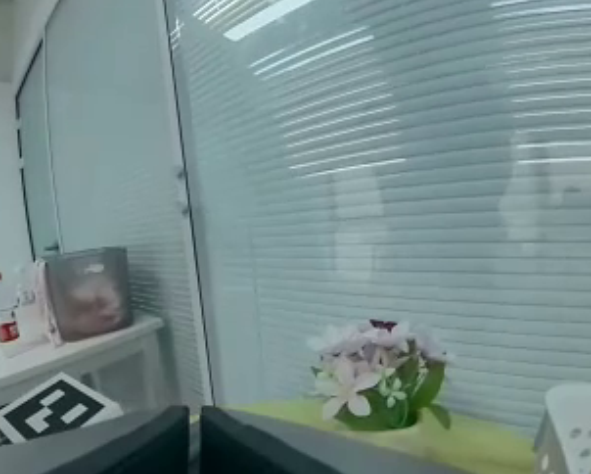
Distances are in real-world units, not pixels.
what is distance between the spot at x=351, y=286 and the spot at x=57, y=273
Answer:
About 0.702 m, straight-line.
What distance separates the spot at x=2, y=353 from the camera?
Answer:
0.475 m from the camera.
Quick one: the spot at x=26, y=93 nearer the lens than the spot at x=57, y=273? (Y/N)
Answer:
N
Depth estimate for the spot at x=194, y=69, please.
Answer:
0.656 m from the camera.
